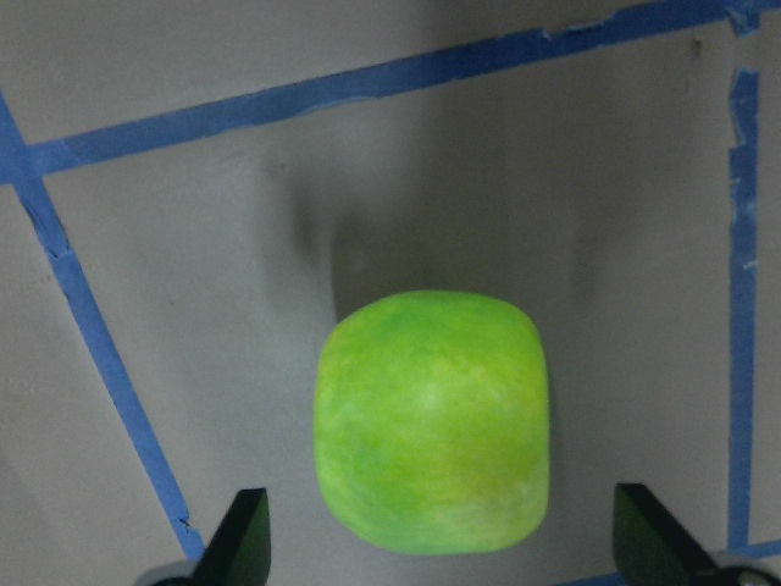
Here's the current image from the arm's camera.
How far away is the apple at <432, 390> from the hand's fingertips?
1.3 inches in a straight line.
